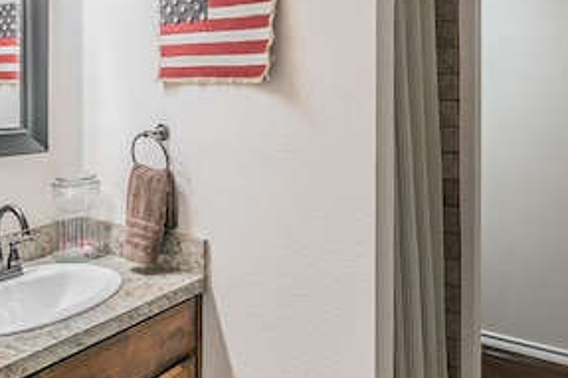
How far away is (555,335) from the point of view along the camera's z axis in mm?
3002

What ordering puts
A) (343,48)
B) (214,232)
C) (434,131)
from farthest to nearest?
(434,131) → (214,232) → (343,48)

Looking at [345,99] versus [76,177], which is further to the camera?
[76,177]

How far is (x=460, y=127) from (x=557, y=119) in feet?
3.02

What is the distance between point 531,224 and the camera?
9.78 ft

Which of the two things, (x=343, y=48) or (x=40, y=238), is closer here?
(x=343, y=48)

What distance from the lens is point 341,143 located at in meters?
1.40

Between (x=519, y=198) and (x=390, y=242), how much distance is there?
5.91 ft

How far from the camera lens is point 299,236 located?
149cm

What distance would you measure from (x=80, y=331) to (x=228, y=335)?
0.48 meters

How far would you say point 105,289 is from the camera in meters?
1.49

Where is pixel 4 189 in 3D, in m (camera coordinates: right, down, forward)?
(-0.85, -0.01, 1.70)

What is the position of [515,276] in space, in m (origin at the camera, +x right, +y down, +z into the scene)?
(1.19, 0.43, 3.06)

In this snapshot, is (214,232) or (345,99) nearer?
(345,99)

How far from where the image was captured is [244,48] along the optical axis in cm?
148

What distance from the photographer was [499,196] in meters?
3.05

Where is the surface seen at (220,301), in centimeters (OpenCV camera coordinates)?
(-18, 31, 165)

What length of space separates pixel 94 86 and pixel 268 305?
919 mm

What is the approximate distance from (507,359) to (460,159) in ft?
4.35

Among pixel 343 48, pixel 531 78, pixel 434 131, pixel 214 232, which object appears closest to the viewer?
pixel 343 48

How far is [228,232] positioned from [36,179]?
675 mm

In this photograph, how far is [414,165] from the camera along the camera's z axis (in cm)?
190

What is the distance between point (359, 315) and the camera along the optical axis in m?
1.43
